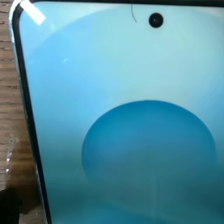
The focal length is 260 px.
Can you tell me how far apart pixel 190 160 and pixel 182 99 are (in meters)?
0.021

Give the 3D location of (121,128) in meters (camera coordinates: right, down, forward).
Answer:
(0.003, 0.005, 0.076)

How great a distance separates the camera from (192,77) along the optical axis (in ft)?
0.222

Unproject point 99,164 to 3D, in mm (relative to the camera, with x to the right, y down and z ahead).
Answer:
(-4, 16, 82)

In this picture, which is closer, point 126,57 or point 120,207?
point 126,57

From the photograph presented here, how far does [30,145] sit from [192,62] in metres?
0.059

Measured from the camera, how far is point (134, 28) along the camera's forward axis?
6.4cm

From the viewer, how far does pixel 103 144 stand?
79 mm

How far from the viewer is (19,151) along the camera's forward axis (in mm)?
92

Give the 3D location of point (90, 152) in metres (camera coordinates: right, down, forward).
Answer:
(-0.006, 0.012, 0.081)

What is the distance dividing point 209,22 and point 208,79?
0.015 m

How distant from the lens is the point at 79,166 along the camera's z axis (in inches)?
3.30

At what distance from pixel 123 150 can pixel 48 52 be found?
0.035 m

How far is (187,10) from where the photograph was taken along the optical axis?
0.061m

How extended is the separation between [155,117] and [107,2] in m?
0.032

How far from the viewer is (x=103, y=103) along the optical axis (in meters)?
0.074

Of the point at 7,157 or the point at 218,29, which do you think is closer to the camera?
the point at 218,29

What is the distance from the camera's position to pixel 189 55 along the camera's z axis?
6.5 centimetres

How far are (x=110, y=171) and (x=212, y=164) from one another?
0.105 feet

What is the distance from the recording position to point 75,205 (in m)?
0.091

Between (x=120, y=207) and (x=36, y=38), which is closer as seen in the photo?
(x=36, y=38)
